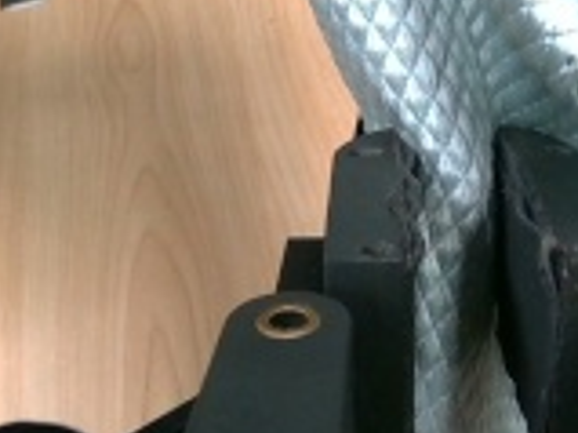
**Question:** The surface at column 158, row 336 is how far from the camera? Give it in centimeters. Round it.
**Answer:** About 28 centimeters

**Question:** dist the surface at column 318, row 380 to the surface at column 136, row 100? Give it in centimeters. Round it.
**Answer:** About 29 centimeters

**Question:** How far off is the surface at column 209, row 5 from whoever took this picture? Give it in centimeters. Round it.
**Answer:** About 36 centimeters

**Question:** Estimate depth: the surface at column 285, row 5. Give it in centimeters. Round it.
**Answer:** About 35 centimeters

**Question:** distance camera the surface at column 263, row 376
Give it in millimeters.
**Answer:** About 64 millimeters

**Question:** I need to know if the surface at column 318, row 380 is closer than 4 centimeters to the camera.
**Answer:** Nope

